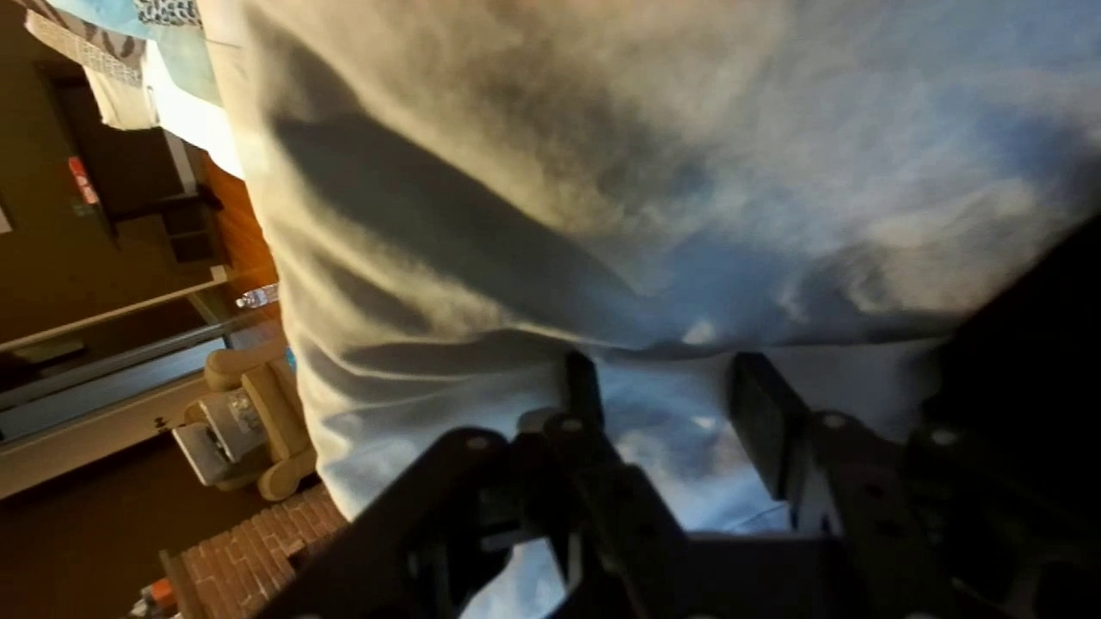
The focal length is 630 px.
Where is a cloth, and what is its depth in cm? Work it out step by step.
Position in the image: (640, 181)
Edge pixels: (276, 265), (1030, 265)
Span in the image = 1030 - 276 = 754 px
Physical span: about 16.3 cm
Distance = focal length * physical span / span in the image = 630 * 16.3 / 754 = 13.6 cm
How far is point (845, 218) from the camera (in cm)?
12.9
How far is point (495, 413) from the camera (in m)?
0.162
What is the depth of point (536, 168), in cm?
12.7
